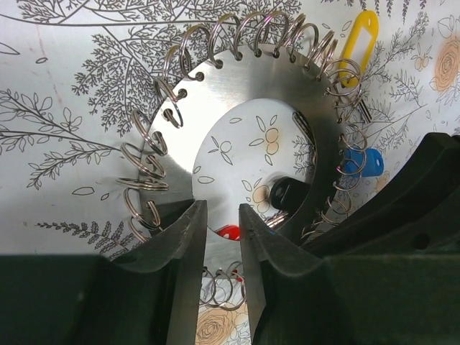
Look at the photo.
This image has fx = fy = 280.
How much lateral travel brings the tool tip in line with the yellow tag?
4 inches right.

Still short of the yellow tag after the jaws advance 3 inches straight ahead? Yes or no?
Yes.

